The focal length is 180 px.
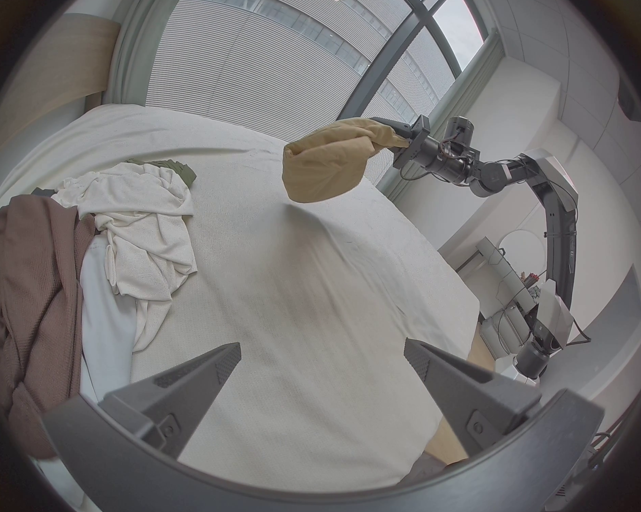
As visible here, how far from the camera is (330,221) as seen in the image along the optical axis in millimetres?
488

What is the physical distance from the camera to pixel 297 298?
265 mm

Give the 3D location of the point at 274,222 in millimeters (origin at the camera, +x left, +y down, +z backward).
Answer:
(97, -71, -359)

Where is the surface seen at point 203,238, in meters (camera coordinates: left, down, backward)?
(0.183, -0.027, -0.242)

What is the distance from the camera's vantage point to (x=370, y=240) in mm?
535

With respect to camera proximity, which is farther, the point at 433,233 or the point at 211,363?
the point at 433,233

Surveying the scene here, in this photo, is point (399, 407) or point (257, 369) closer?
point (257, 369)

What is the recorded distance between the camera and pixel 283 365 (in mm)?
184

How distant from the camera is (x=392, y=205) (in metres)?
1.199

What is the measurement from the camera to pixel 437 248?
5.512 ft

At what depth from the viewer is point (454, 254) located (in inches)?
76.06

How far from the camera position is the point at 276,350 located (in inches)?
7.63

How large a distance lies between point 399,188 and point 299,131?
1.221 m

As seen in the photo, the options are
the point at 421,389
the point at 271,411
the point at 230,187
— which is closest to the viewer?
the point at 271,411

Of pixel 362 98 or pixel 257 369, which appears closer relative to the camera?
pixel 257 369

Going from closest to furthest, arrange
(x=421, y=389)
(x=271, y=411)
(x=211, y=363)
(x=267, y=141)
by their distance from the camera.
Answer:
(x=211, y=363) < (x=271, y=411) < (x=421, y=389) < (x=267, y=141)

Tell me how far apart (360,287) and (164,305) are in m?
0.332

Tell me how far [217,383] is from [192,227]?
0.845ft

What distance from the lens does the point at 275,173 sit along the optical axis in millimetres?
532

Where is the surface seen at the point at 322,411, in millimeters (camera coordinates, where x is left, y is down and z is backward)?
(-2, 180, -162)

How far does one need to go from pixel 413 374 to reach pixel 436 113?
2063mm

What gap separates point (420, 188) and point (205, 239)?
2106 millimetres

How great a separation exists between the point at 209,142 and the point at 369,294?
0.679 meters
